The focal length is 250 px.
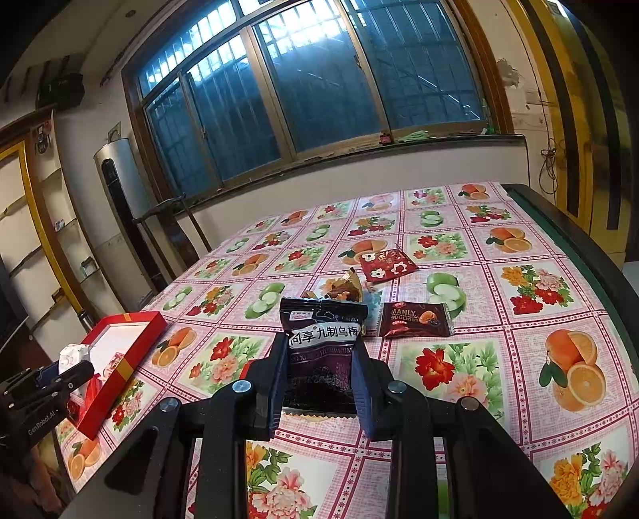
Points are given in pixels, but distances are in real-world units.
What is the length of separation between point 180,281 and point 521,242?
2.308ft

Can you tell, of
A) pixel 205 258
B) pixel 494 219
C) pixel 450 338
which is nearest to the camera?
pixel 450 338

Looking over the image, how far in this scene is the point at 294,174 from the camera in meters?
1.375

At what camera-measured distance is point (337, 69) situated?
1.037 m

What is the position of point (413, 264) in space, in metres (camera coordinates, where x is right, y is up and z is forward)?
(0.128, 0.015, 0.307)

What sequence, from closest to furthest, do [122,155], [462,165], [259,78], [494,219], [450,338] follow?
[450,338], [494,219], [462,165], [259,78], [122,155]

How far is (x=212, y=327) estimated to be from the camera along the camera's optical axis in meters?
0.343

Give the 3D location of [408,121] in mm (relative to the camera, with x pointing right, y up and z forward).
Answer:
(522, 873, 1117)

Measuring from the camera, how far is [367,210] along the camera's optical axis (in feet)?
1.874

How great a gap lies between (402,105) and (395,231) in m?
1.144

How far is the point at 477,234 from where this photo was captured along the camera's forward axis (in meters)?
0.334

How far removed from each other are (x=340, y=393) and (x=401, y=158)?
1.283 metres

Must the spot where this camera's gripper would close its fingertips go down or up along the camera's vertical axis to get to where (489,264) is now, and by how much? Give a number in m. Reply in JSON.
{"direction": "up", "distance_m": 0.050}

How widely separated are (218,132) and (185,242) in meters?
0.890

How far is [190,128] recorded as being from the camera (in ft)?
5.114

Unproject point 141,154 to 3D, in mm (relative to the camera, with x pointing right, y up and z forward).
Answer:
(-1562, 1085, 1592)

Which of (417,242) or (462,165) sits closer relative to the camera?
(417,242)

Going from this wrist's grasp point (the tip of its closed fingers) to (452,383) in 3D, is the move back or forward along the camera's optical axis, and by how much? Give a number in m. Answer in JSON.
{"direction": "forward", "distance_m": 0.032}

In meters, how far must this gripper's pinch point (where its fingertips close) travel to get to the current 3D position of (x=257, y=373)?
0.049

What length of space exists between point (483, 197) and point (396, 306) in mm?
430

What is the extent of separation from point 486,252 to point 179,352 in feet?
1.526

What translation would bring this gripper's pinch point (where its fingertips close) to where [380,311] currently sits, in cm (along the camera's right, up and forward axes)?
(7.1, -0.4, 13.6)

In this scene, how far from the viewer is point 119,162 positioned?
1.322 metres

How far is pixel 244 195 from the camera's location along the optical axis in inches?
61.57

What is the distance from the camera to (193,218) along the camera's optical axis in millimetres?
1527

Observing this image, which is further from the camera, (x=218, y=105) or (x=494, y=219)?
(x=218, y=105)

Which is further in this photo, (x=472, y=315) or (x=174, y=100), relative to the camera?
(x=174, y=100)
